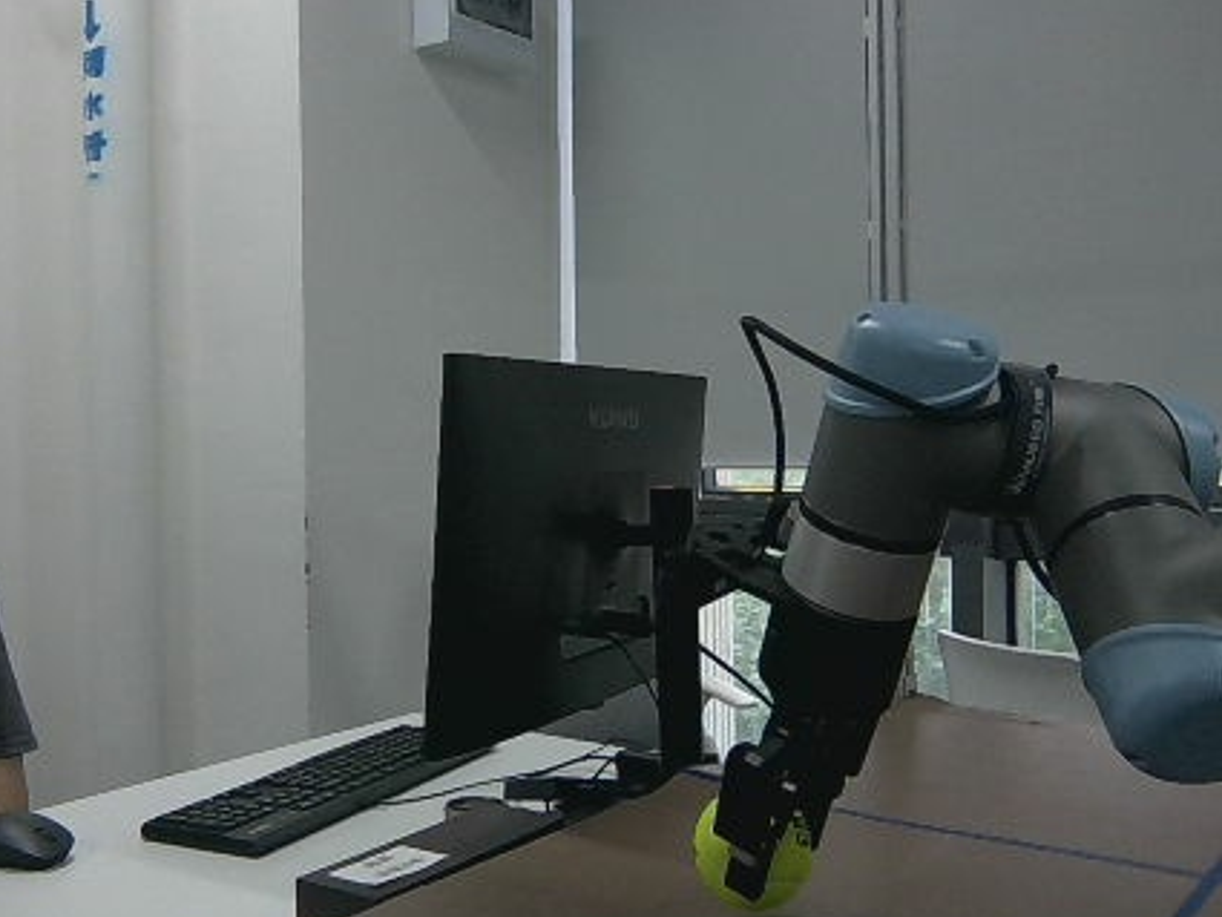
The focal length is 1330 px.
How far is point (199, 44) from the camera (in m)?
2.489
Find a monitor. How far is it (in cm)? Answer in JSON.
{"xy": [559, 449], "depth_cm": 117.2}
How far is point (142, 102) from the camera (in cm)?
251.4
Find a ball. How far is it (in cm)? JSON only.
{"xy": [795, 852], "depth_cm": 73.0}
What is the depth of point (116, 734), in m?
2.539
